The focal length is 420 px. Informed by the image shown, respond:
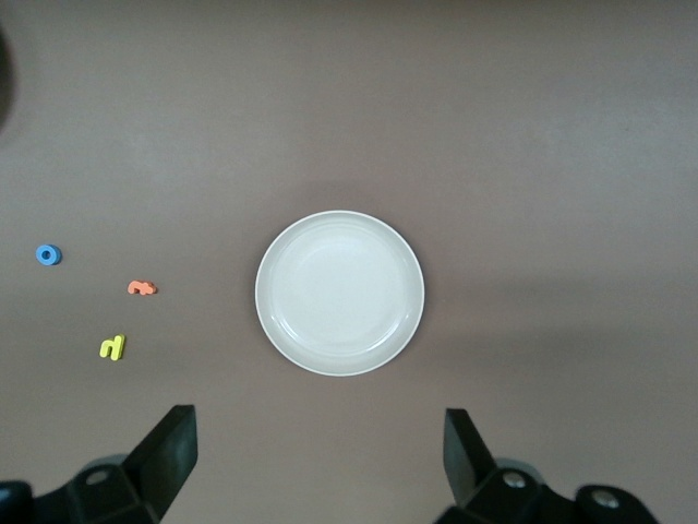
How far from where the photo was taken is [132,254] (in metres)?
0.519

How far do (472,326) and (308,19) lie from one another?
41.1cm

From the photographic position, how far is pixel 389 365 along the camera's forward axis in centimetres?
53.2

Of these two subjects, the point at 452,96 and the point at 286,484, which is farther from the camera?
the point at 286,484

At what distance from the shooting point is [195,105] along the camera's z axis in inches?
19.36

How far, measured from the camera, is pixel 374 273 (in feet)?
1.676

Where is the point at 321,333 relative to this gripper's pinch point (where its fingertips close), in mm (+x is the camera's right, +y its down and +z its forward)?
(-27, 26, 359)

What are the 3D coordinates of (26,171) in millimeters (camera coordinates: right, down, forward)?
(-395, -111, 507)

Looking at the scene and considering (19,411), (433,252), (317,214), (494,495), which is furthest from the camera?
(19,411)

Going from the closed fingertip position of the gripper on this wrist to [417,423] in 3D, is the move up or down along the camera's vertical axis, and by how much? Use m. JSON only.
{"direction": "down", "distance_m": 0.145}

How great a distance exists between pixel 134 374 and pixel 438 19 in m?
0.570

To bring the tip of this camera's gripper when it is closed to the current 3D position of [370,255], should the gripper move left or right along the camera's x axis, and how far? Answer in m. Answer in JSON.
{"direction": "right", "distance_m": 0.033}

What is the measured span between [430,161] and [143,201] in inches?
13.70

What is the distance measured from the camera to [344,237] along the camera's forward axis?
0.504m

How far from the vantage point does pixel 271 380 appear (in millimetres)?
538

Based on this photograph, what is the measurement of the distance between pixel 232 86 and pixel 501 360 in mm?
463

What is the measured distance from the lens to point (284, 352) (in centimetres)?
50.9

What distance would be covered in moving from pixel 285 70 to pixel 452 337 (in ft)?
1.234

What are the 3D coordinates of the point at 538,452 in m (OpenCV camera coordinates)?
(0.242, 0.245, 0.544)

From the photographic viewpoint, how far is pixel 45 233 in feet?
1.698

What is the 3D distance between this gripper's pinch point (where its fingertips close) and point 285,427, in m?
0.419

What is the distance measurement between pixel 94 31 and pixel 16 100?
12.6cm

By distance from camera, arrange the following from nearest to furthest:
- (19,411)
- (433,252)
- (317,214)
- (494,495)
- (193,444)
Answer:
(494,495)
(193,444)
(317,214)
(433,252)
(19,411)

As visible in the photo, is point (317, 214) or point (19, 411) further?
point (19, 411)

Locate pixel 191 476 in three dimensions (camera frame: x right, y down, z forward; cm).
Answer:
(-21.5, 28.5, 56.0)

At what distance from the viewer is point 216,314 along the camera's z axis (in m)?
0.528
